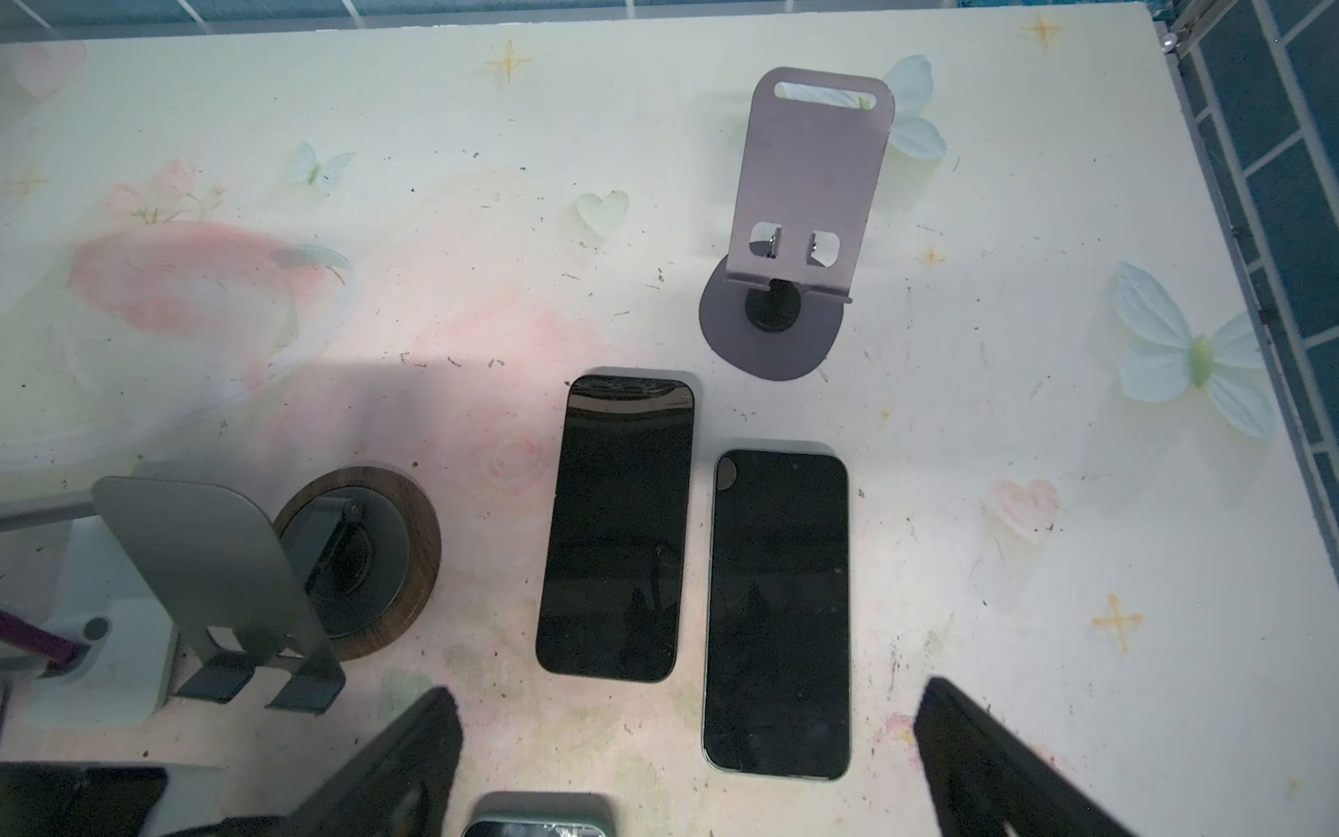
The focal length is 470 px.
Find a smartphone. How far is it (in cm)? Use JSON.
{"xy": [607, 632], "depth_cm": 24.0}
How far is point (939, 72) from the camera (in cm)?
33.1
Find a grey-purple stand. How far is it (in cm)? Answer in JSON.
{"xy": [769, 309], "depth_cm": 28.2}
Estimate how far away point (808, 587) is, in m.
0.244
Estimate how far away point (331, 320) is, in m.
0.291
